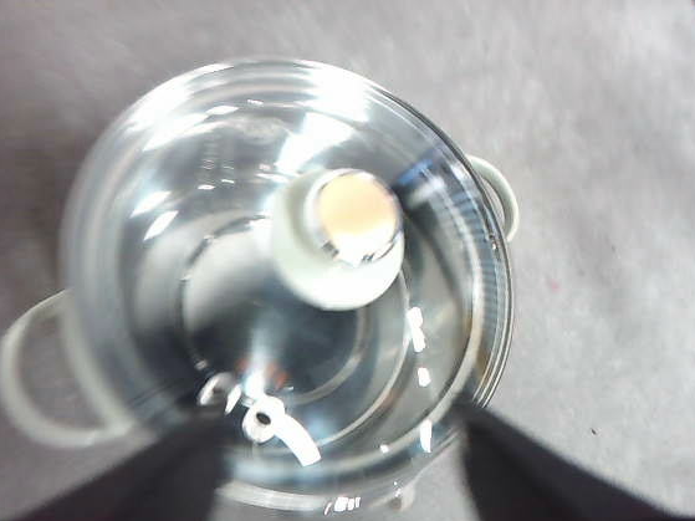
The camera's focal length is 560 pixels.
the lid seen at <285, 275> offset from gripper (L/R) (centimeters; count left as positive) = +2.8
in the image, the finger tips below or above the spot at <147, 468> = above
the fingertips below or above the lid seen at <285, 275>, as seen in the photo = below
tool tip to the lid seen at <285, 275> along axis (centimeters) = 14.4
